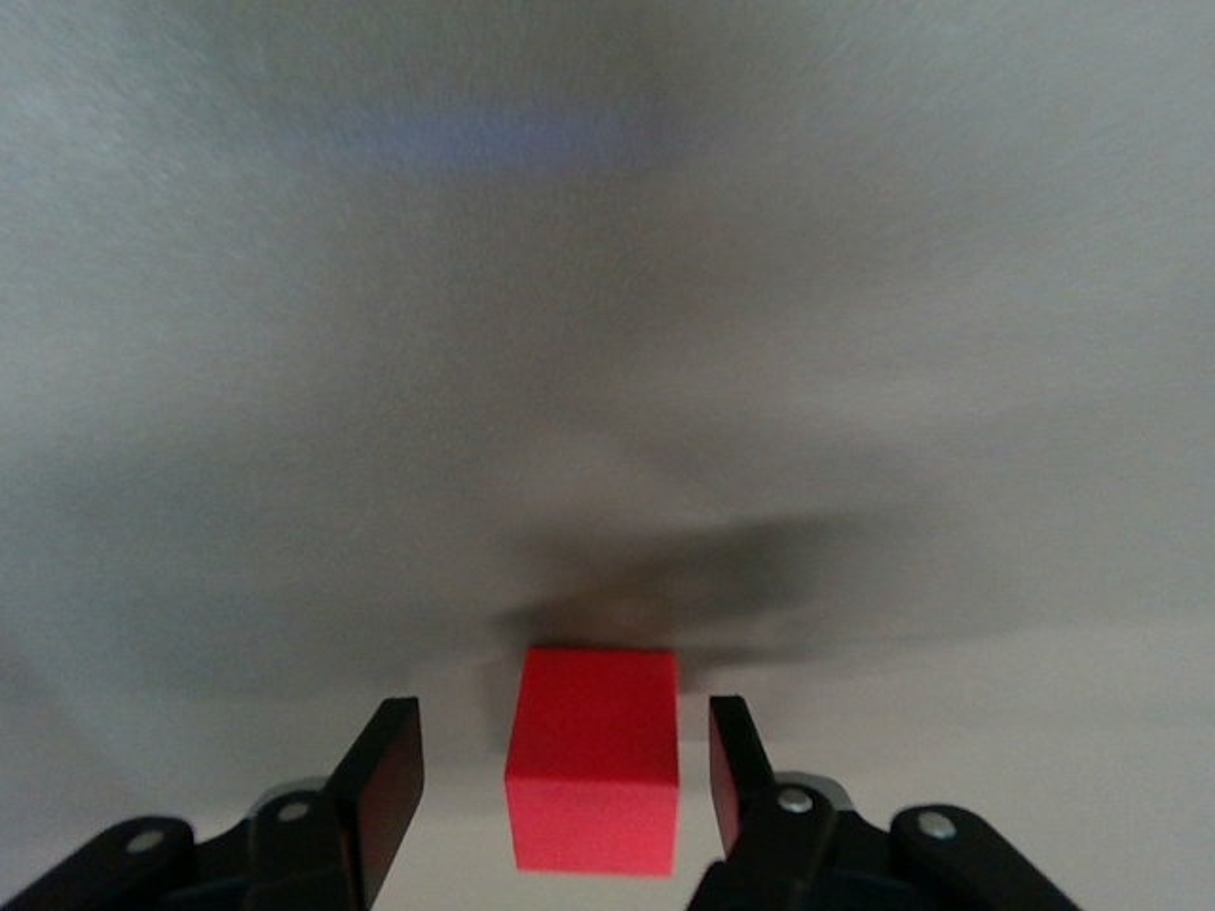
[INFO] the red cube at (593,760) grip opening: 3 centimeters
